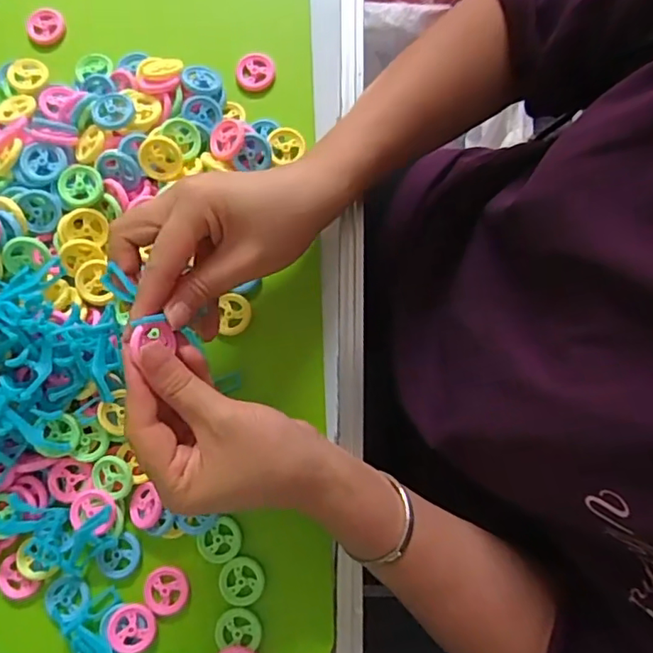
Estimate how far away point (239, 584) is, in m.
0.363
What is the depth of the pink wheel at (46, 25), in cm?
44.6
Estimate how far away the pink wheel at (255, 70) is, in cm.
43.3
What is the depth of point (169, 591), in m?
0.363
